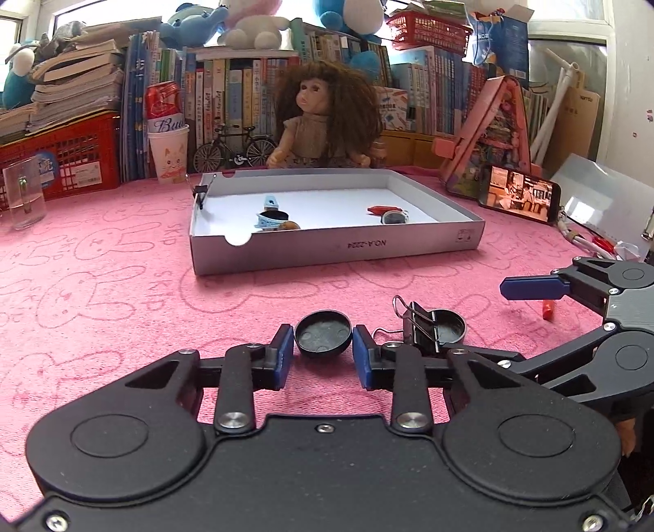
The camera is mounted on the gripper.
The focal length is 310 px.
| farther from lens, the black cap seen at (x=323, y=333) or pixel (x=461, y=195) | pixel (x=461, y=195) |
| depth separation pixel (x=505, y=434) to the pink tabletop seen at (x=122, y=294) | 0.154 m |
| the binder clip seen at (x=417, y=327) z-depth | 0.163 m |
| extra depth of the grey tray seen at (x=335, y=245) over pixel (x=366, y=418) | 0.196 m |
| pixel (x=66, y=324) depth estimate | 0.161 m |
